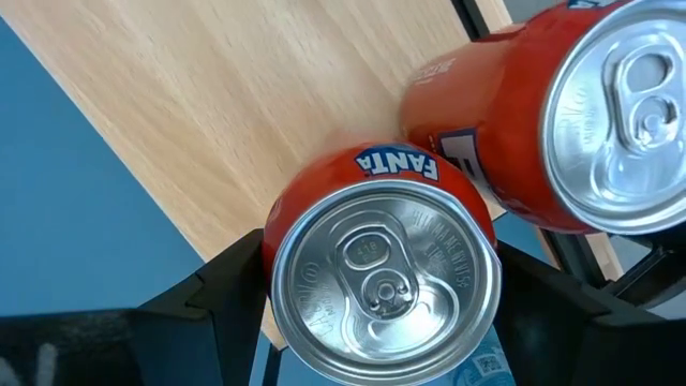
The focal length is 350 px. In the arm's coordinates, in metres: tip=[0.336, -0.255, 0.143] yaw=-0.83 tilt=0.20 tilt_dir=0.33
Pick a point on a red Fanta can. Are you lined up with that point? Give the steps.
Red Fanta can: at (385, 284)
Going straight down, the gripper lands at: (380, 253)
Offset right in the picture ≈ -0.004 m
Offset up in the picture ≈ 0.002 m
Picture right, in the arm's axes = (cos(yaw), sin(yaw)) = (cos(-0.83), sin(-0.83)) = (0.675, -0.738)
Picture up, in the arm's axes = (-sin(yaw), cos(yaw)) = (0.738, 0.675)
Move = offset right * picture right + offset up * picture up = -0.004 * (0.675, -0.738) + 0.002 * (0.738, 0.675) = (-0.001, 0.004) m
New position = tip + move = (0.336, -0.255) + (-0.001, 0.004) = (0.335, -0.251) m
Length of the move = sqrt((-0.001)^2 + 0.004^2) = 0.004 m
Lined up (within 0.02 m)? 0.004 < 0.02, so yes
